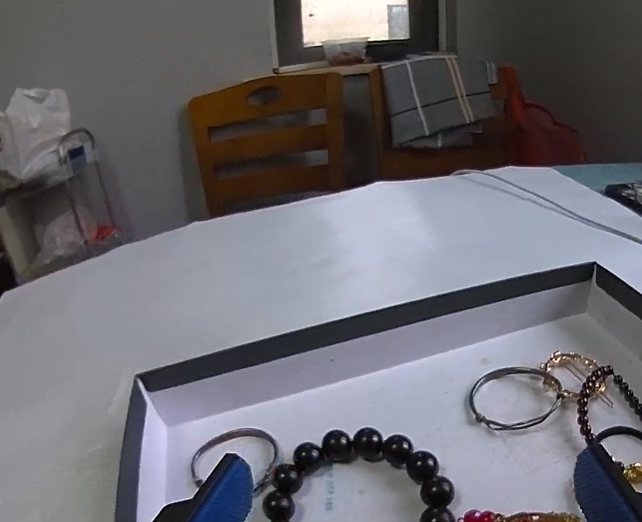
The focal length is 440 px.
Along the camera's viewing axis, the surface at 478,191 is 503 mm out.
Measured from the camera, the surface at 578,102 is 1049 mm away.
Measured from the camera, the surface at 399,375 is 241 mm away.
